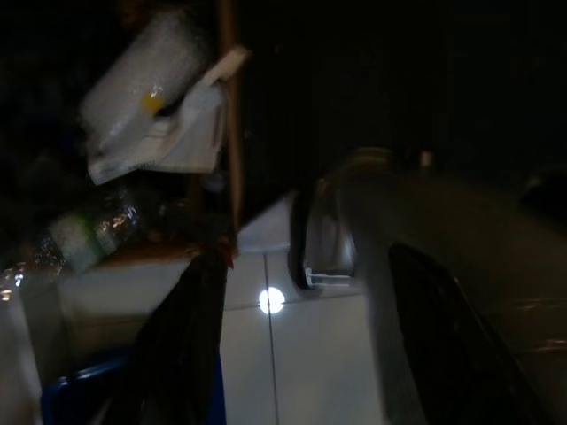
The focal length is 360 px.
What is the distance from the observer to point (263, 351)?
0.698m

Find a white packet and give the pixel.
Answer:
(151, 98)

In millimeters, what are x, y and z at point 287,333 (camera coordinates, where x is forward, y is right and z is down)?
(695, 2, 234)

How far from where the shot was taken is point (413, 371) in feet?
0.302

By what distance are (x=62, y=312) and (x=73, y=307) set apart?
0.018m

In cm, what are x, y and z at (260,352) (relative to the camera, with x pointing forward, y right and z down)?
(69.8, -5.0, 27.3)

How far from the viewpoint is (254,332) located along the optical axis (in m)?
0.686

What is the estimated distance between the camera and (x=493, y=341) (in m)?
0.070

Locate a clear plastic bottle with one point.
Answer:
(84, 240)

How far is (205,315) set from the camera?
0.277 feet

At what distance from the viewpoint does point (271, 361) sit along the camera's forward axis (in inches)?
27.76

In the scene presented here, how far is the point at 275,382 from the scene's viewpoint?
28.25 inches

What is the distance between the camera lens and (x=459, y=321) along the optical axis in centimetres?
7.4
